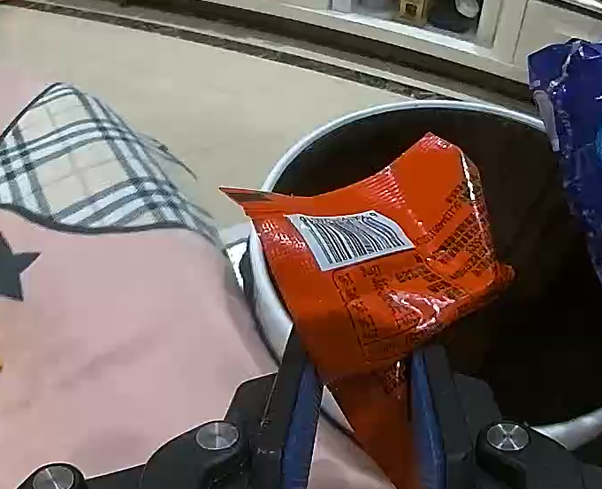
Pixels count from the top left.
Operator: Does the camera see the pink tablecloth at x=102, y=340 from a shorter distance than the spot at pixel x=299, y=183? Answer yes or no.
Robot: Yes.
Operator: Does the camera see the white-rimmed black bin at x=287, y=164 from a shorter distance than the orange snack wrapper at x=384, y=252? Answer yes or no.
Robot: No.
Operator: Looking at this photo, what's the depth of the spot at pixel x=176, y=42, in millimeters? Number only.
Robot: 1324
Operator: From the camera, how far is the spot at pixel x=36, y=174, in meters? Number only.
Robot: 0.280
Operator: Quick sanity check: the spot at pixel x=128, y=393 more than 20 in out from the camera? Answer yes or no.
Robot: No.
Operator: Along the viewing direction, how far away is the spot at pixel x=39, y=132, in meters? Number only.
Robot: 0.309
